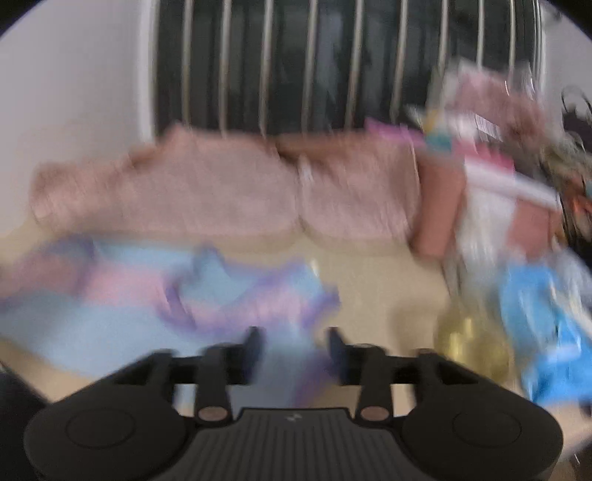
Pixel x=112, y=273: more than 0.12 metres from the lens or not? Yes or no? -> Yes
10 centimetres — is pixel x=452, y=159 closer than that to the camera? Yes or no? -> No
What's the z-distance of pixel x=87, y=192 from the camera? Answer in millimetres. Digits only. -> 475
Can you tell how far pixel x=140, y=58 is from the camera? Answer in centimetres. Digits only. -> 70.5
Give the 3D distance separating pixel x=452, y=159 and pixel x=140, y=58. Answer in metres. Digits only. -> 1.113
